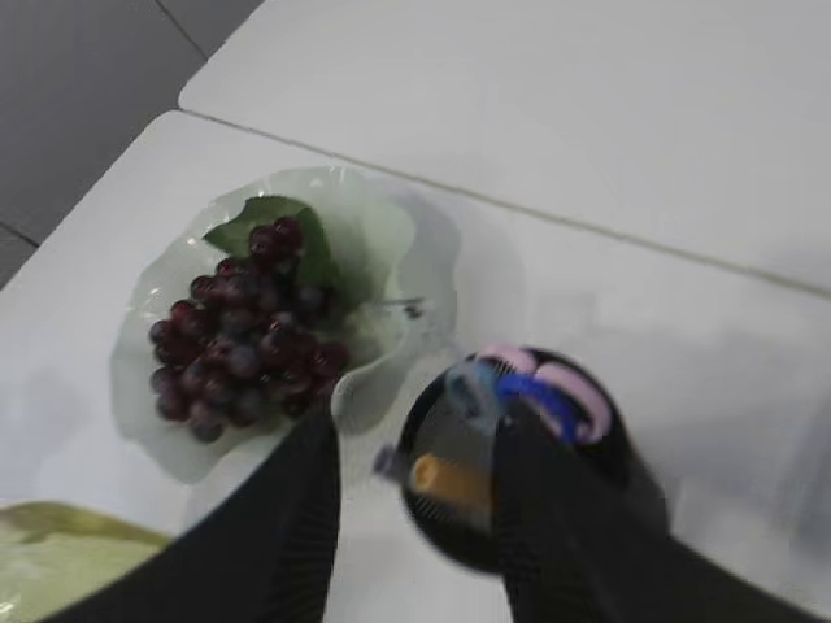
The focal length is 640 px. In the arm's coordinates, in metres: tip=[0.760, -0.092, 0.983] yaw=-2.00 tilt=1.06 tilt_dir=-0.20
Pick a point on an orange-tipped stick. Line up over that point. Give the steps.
Orange-tipped stick: pixel (448, 479)
Going straight down, the gripper lands at: (588, 582)
Gap right in the picture ≈ -0.023 m
Gap up in the picture ≈ 0.017 m
Picture right, in the arm's axes = (cos(yaw), sin(yaw)) = (cos(-2.00), sin(-2.00)) = (-0.416, -0.909)
Picture up, in the arm's axes = (-sin(yaw), cos(yaw)) = (0.909, -0.416)
Move = gap right × picture right + gap up × picture up = -0.023 × (-0.416, -0.909) + 0.017 × (0.909, -0.416) = (0.025, 0.014) m
Target = tip + move = (0.760, -0.092) + (0.025, 0.014) = (0.785, -0.078) m
Distance to move = √(0.025² + 0.014²) = 0.029 m
Lined up to begin with (within 0.02 m)? 0.029 ≥ 0.02, so no
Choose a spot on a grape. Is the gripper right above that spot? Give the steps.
Grape: pixel (248, 343)
Going straight down, the gripper lands at: (588, 582)
Gap right in the picture ≈ -0.159 m
Gap up in the picture ≈ 0.129 m
Picture right, in the arm's axes = (cos(yaw), sin(yaw)) = (cos(-2.00), sin(-2.00)) = (-0.416, -0.909)
Picture up, in the arm's axes = (-sin(yaw), cos(yaw)) = (0.909, -0.416)
Move = gap right × picture right + gap up × picture up = -0.159 × (-0.416, -0.909) + 0.129 × (0.909, -0.416) = (0.183, 0.091) m
Target = tip + move = (0.760, -0.092) + (0.183, 0.091) = (0.943, -0.001) m
Distance to move = √(0.183² + 0.091²) = 0.204 m
Lined up (within 0.02 m)? 0.204 ≥ 0.02, so no
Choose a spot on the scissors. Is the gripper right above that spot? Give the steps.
Scissors: pixel (545, 391)
Going straight down, the gripper lands at: (588, 582)
Gap right in the picture ≈ 0.013 m, ignoring height (the point only appears left of the landing spot because of the viewpoint)
Gap up in the picture ≈ 0.039 m
Picture right, in the arm's axes = (cos(yaw), sin(yaw)) = (cos(-2.00), sin(-2.00)) = (-0.416, -0.909)
Picture up, in the arm's axes = (-sin(yaw), cos(yaw)) = (0.909, -0.416)
Move = gap right × picture right + gap up × picture up = 0.013 × (-0.416, -0.909) + 0.039 × (0.909, -0.416) = (0.030, -0.028) m
Target = tip + move = (0.760, -0.092) + (0.030, -0.028) = (0.790, -0.120) m
Distance to move = √(0.030² + (-0.028)²) = 0.041 m
Lined up (within 0.02 m)? 0.041 ≥ 0.02, so no
